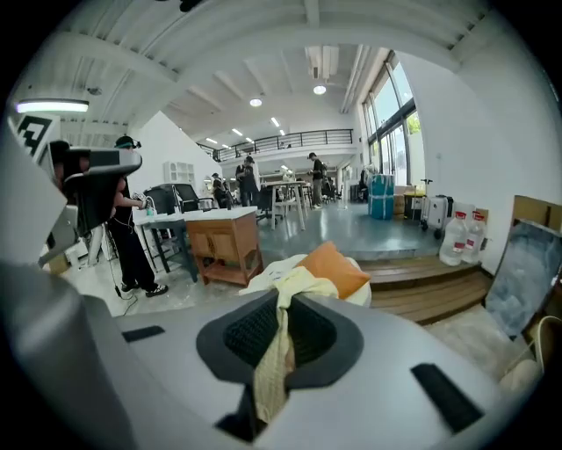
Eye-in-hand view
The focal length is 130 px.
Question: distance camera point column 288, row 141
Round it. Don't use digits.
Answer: six hundred thirty centimetres

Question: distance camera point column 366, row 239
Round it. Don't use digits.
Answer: one hundred forty-eight centimetres

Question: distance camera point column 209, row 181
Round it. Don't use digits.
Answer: four hundred eighty centimetres

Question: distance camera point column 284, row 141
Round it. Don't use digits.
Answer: six hundred thirty-six centimetres

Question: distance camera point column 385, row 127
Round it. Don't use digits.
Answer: three hundred four centimetres

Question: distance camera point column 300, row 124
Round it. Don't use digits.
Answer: five hundred sixty-three centimetres

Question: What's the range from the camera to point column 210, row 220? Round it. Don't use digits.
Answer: one hundred two centimetres

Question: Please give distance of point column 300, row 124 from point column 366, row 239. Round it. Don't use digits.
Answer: six hundred sixty-one centimetres

